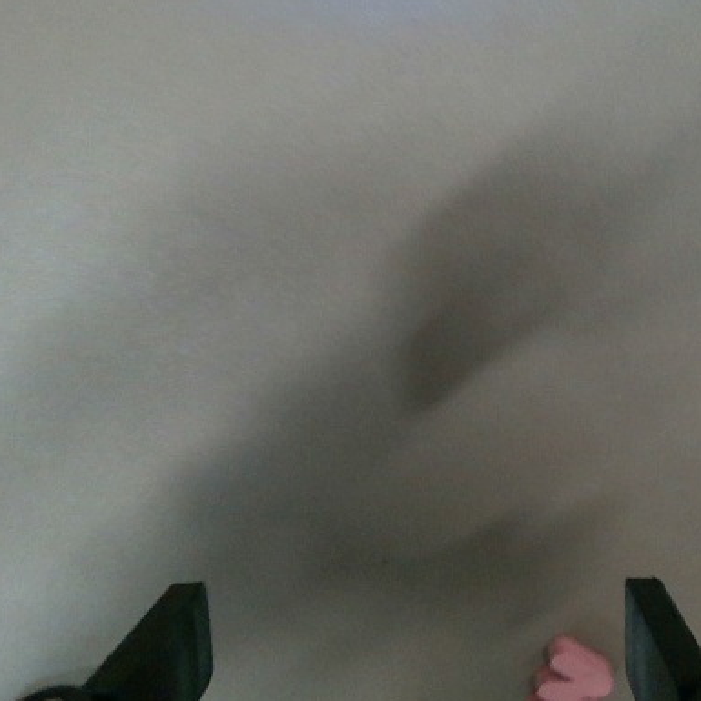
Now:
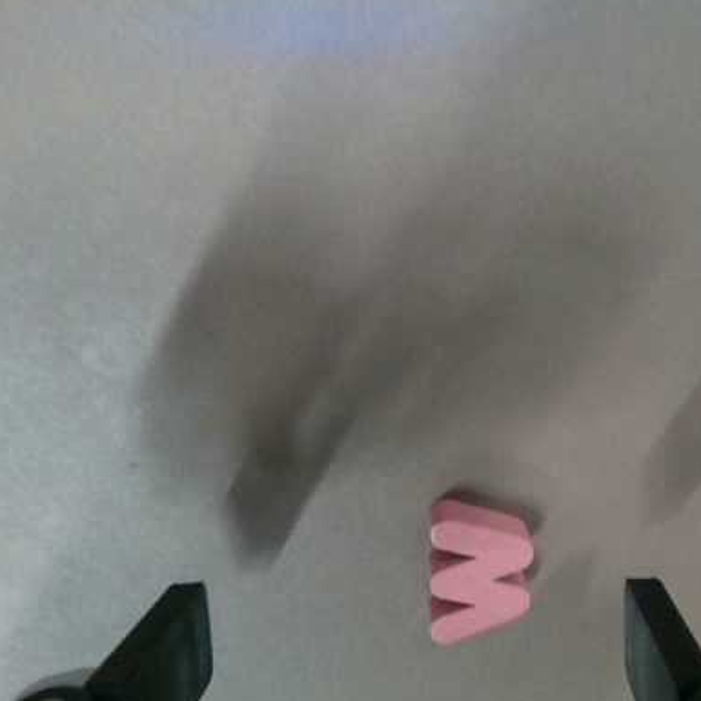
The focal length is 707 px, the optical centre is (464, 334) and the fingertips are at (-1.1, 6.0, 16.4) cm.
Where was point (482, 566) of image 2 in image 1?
[576, 687]
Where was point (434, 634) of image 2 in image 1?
out of view
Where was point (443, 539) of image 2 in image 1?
[557, 664]
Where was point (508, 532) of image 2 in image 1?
[600, 671]
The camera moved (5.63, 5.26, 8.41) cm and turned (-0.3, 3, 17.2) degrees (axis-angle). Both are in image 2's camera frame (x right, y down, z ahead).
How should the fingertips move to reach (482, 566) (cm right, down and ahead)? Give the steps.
In image 1: (576, 687)
Lens distortion: small
With the camera's turn undone = (576, 687) rotated by (0.3, -3, -17.2) degrees = (636, 636)
Parallax in x = 636 - 482 = 154 px
Pixels from centre = 636 - 464 = 172 px
Depth = (focal length * move right - pixels from centre * move ahead) / parallax = (707 * 5.63 - 172 * 8.41) / 154 = (3980.41 - 1446.52) / 154 = 2533.89 / 154 = 16.5 cm
Right of the camera = (x - centre x) * depth / focal length = (482 - 464) * 16.5 / 707 = 0.4 cm
Down from the camera = (y - centre y) * depth / focal length = (566 - 334) * 16.5 / 707 = 5.4 cm
From the fingertips = (right, down, depth) - fingertips = (0.4, 5.4, 16.5) - (-1.1, 6.0, 16.4) = (1.5, -0.6, 0.1) cm
Would the fingertips close on that exact spot? yes
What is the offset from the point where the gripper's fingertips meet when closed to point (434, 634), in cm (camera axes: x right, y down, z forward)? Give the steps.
In image 1: out of view, so can't triangulate
Depth by eye ~ 16.6 cm
Right of the camera = (x - centre x) * depth / focal length = (434 - 464) * 16.6 / 707 = -0.7 cm
Down from the camera = (y - centre y) * depth / focal length = (634 - 334) * 16.6 / 707 = 7.0 cm
From the fingertips = (right, down, depth) - fingertips = (-0.7, 7.0, 16.6) - (-1.1, 6.0, 16.4) = (0.4, 1.0, 0.2) cm
Would the fingertips close on that exact spot? maybe
